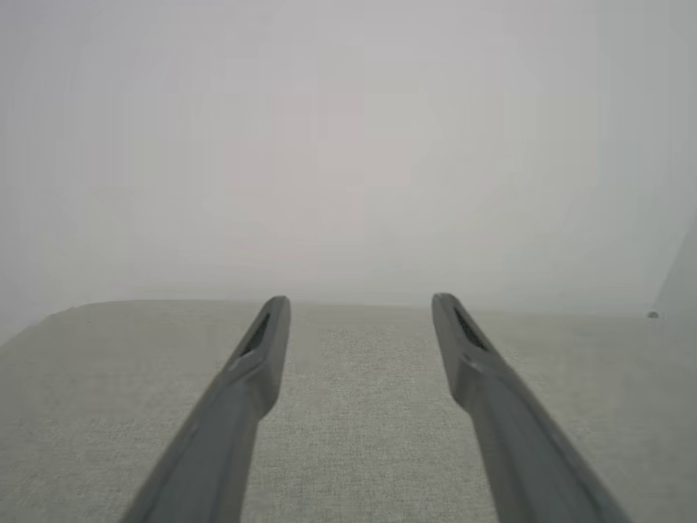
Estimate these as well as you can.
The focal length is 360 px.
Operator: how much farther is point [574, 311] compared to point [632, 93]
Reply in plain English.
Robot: The range offset of point [574, 311] beyond point [632, 93] is 17.0 cm.
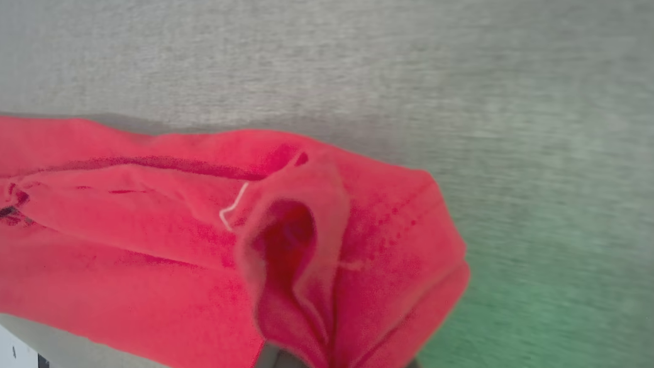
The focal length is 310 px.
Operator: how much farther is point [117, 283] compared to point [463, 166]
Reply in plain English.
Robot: The range offset of point [117, 283] beyond point [463, 166] is 5.7 cm.
